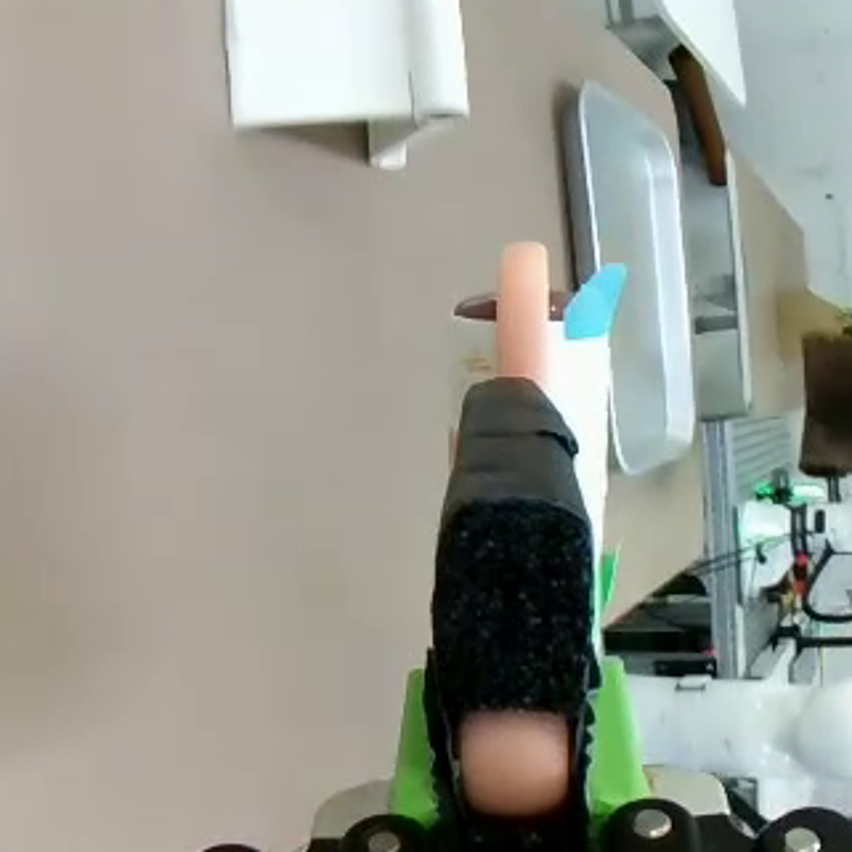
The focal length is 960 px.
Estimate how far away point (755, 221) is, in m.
2.34
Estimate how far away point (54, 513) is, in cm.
32.9
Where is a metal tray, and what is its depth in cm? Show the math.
Location: (622, 168)
Edge pixels: (615, 96), (647, 469)
Apparent size = sqrt((647 - 615)^2 + (469 - 96)^2) = 374 px
True size ≈ 37.1 cm
Distance = focal length * true size / apparent size = 960 * 37.1 / 374 = 95.2 cm
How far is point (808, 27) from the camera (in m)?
3.88
